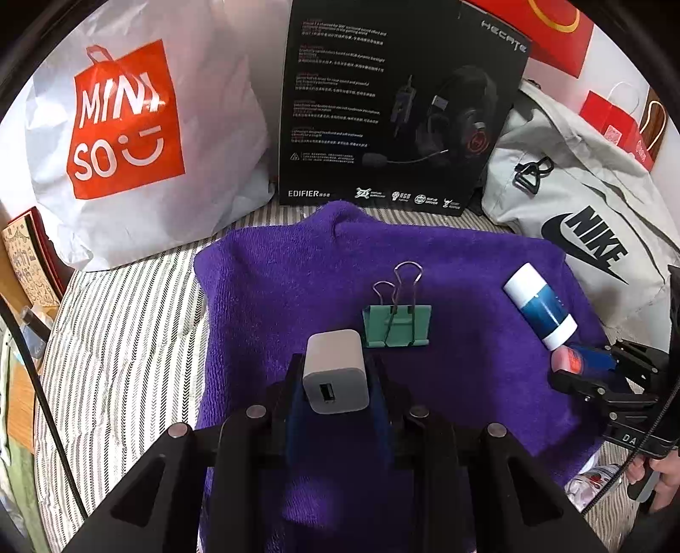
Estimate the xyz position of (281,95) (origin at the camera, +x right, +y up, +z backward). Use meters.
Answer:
(-0.043, 0.157, -0.158)

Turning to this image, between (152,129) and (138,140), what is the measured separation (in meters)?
0.010

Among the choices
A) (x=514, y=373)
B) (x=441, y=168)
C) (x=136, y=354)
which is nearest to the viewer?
(x=136, y=354)

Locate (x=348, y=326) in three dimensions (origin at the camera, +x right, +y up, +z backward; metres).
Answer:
(0.008, -0.020, -0.165)

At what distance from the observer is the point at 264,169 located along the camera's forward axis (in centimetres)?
20.6

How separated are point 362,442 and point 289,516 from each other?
5.8 centimetres

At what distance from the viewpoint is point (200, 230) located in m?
0.185

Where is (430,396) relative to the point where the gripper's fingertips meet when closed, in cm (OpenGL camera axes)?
(5.8, -2.7, -1.4)

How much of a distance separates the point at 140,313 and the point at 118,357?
0.125ft

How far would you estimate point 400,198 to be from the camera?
248 millimetres

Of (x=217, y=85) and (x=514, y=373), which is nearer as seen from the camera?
(x=217, y=85)

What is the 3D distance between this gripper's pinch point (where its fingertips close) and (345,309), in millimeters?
48

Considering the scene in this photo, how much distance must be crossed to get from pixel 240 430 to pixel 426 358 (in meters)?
0.127

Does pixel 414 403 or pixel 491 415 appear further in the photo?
pixel 491 415

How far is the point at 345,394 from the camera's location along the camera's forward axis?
105 millimetres

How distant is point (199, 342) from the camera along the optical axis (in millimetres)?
152

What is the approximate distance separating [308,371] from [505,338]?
16.4 cm

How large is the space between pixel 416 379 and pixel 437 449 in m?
0.094

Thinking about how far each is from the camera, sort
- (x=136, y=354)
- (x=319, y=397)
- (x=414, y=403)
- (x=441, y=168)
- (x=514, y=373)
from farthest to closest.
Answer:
(x=441, y=168), (x=514, y=373), (x=136, y=354), (x=319, y=397), (x=414, y=403)

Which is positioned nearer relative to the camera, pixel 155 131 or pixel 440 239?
pixel 155 131

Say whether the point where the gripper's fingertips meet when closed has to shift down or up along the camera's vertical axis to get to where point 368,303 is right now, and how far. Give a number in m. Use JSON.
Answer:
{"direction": "up", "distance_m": 0.030}

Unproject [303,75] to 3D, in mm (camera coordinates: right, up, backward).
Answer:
(-24, 161, -139)

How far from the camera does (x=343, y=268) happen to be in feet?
0.583

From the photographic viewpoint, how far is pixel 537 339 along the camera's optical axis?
0.584ft

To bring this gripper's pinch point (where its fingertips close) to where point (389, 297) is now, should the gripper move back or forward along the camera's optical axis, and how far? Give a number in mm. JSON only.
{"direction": "forward", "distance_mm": 52}

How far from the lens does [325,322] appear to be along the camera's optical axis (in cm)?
16.4

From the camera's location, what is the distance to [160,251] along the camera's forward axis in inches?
7.18
